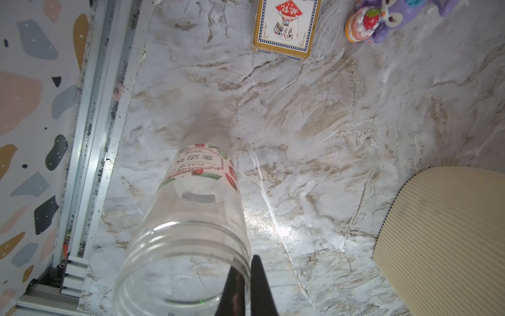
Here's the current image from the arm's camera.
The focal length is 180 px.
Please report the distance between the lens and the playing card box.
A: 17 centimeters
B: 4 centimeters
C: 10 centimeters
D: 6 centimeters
A
